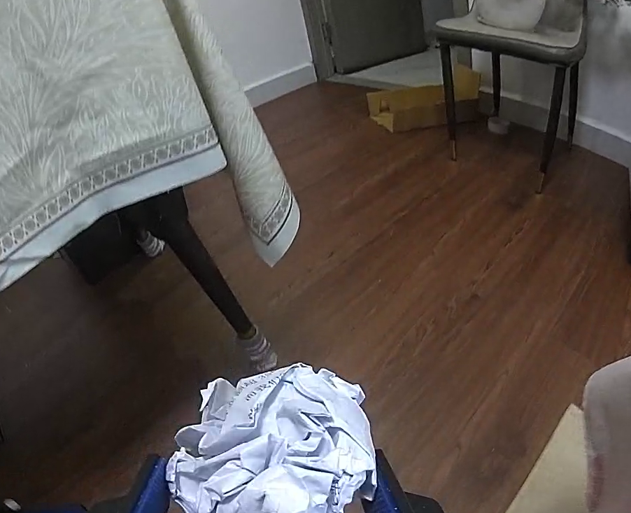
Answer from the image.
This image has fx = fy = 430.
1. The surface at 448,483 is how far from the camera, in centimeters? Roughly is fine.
Around 55cm
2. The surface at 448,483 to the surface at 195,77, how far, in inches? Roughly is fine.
Around 25in
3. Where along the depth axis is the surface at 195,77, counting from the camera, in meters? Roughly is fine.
Around 0.40m
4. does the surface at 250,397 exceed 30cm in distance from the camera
Nope
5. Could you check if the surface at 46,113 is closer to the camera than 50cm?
Yep
